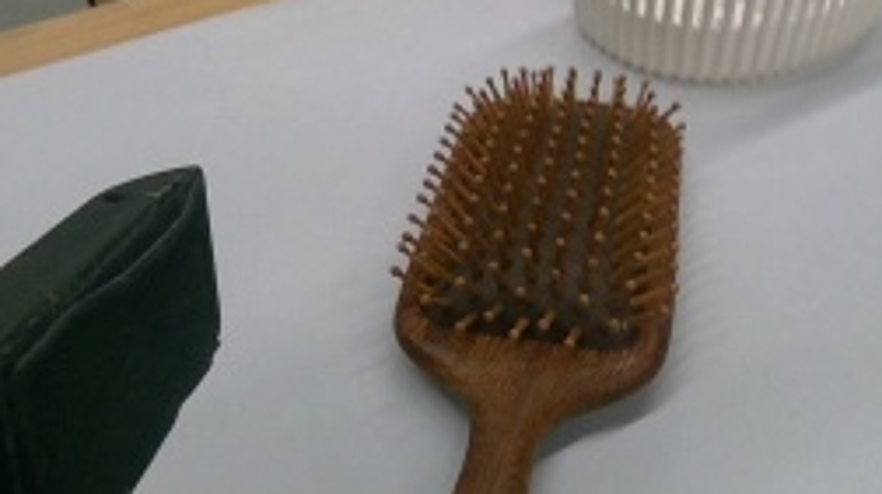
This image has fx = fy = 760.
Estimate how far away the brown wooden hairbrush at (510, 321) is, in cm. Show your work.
True span ≈ 7.8 cm
Opposite edges: (398, 316), (668, 328)
Span in pixels = √((668 - 398)² + (328 - 316)²) = 270 px
Distance = focal length · true span / span in pixels = 760 · 7.8 / 270 = 22.0 cm
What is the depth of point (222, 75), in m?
0.36
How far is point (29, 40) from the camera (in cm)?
43.9
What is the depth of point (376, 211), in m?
0.28
